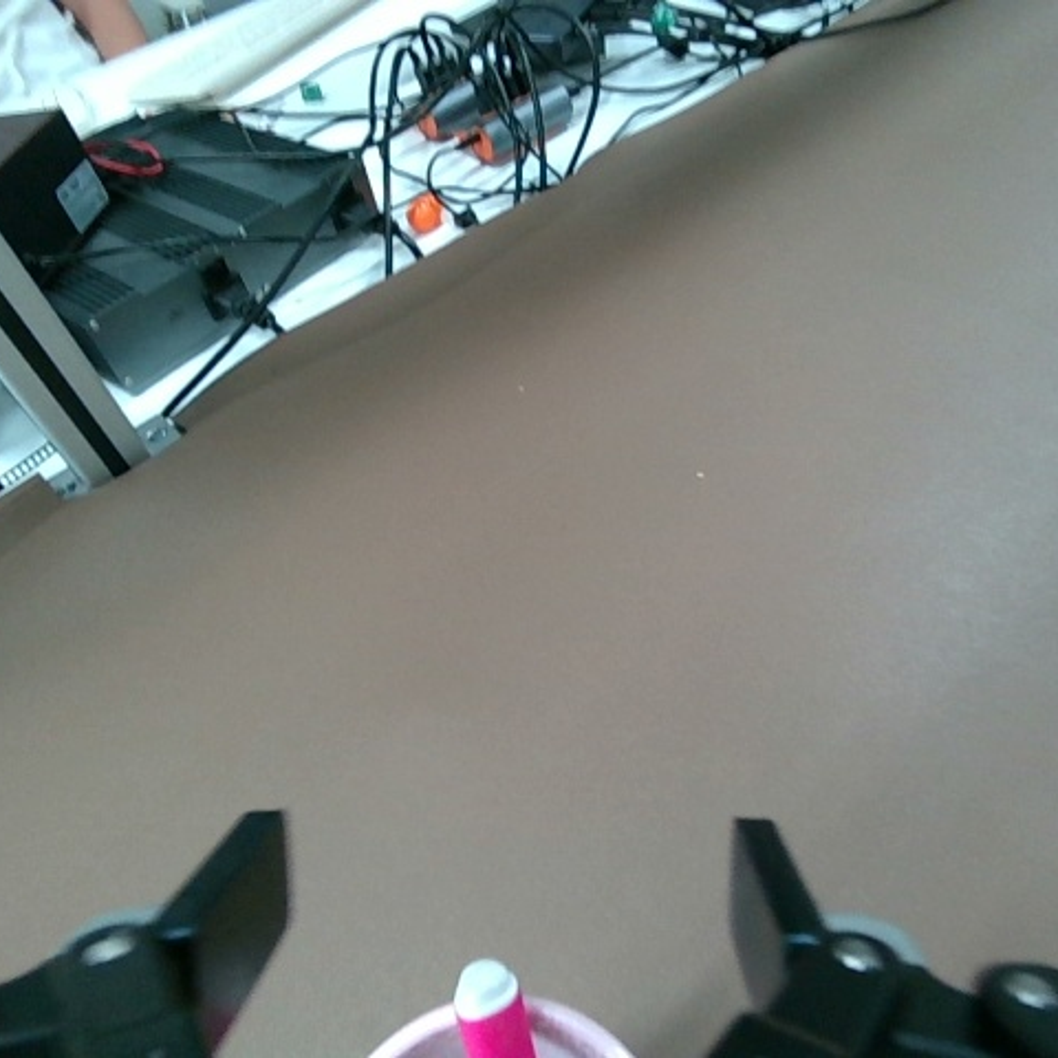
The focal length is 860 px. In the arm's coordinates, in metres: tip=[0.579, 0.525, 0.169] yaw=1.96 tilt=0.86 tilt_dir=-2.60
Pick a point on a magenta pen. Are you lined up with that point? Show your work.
Magenta pen: at (490, 1015)
Spot straight below the gripper: (630, 1035)
Error right in the image ~ -0.024 m
Error up in the image ~ -0.013 m, after correcting for the viewing angle (in raw pixels, the point is above the landing spot)
Image right, in the arm's axes = (cos(yaw), sin(yaw)) = (cos(1.96), sin(1.96)) = (-0.379, 0.925)
Image up, in the arm's axes = (-sin(yaw), cos(yaw)) = (-0.925, -0.379)
Move = error right * image right + error up * image up = -0.024 * (-0.379, 0.925) + (-0.013) * (-0.925, -0.379) = (0.021, -0.017) m
Target = tip + move = (0.579, 0.525) + (0.021, -0.017) = (0.600, 0.508) m
Length of the move = sqrt(0.021**2 + (-0.017)**2) = 0.027 m
Lined up (within 0.02 m)? 0.027 >= 0.02, so no
